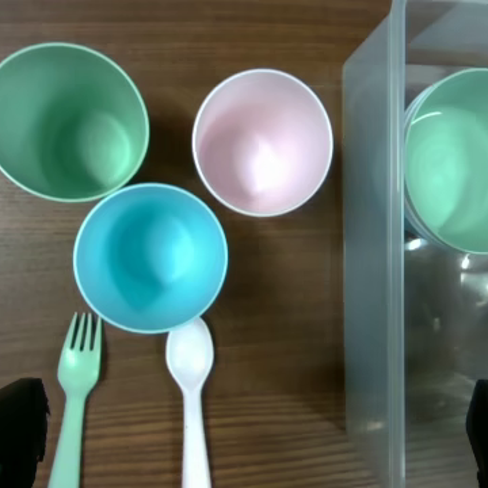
**Question:** aim check on the blue cup seen at (152, 250), tolerance 2 inches
**Answer:** No.

**Question:** Does the pink cup seen at (263, 140) lie closer than 4.1 inches to the tips of the claw?
**Answer:** No.

**Question:** closest to fingertips? the white spoon / the green cup seen at (480, 137)
**Answer:** The white spoon.

